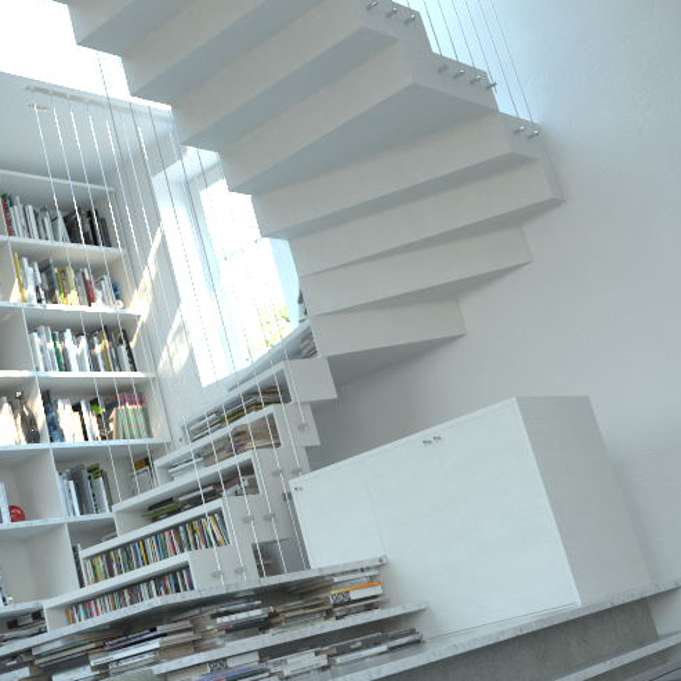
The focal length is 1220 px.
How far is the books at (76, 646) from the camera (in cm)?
380.4
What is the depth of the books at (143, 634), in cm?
364.0
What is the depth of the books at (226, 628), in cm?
372.7
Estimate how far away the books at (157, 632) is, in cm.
363.9
